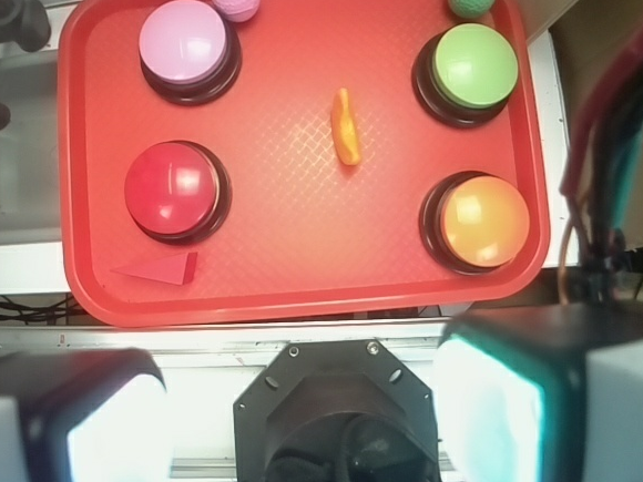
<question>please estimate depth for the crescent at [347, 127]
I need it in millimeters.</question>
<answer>Its depth is about 289 millimeters.</answer>
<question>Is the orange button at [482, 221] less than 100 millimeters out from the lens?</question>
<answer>No</answer>
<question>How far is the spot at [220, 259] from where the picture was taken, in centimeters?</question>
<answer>About 29.6 centimeters from the camera.</answer>
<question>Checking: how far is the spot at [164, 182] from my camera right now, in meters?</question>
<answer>Maybe 0.264 meters.</answer>
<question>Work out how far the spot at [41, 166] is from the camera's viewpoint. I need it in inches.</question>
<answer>Approximately 11.8 inches.</answer>
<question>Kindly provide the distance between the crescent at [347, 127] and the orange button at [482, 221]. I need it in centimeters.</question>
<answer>12.5 centimeters</answer>
